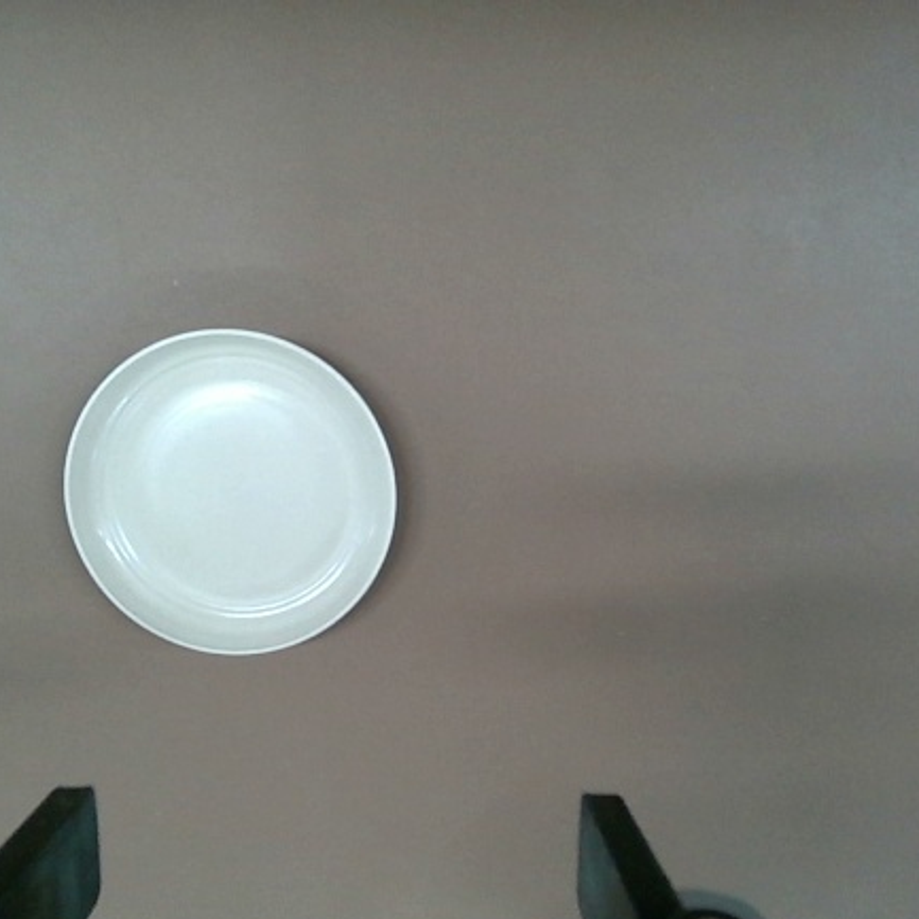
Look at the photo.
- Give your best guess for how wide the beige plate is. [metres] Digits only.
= 0.199
